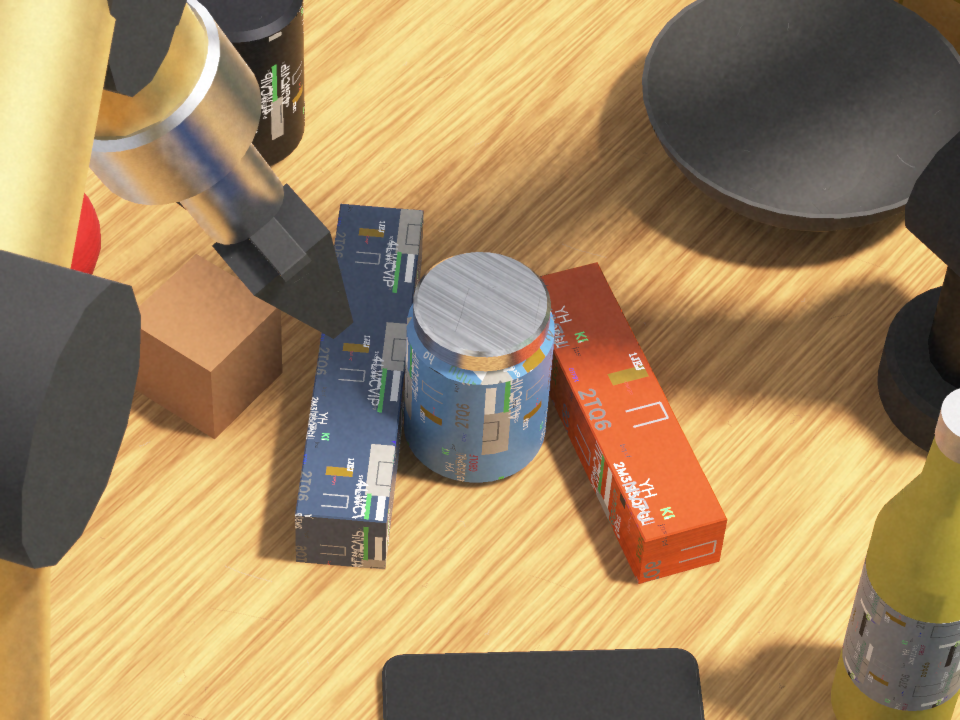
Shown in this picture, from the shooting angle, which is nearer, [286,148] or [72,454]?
[72,454]

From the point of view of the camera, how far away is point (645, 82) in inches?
60.31

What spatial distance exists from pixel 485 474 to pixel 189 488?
6.02 inches

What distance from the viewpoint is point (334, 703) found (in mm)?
1332

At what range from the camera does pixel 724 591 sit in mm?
1382

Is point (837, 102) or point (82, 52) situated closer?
point (82, 52)

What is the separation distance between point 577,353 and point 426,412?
3.71 inches

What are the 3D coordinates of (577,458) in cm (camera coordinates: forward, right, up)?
(143.2, 5.1, -5.2)

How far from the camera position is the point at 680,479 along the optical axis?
137.8 centimetres

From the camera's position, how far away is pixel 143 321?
4.609 ft

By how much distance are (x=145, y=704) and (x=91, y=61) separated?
560 millimetres

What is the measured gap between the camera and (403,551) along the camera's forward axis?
54.73 inches

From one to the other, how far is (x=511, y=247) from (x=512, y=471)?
0.16m

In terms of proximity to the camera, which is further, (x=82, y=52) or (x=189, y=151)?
(x=189, y=151)

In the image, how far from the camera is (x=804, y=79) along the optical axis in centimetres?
160.2

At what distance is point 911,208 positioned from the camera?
4.481ft

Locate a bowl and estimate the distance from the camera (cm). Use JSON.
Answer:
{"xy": [803, 106], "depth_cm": 159.5}

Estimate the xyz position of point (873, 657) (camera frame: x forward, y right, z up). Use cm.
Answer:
(127.6, 18.4, -13.9)
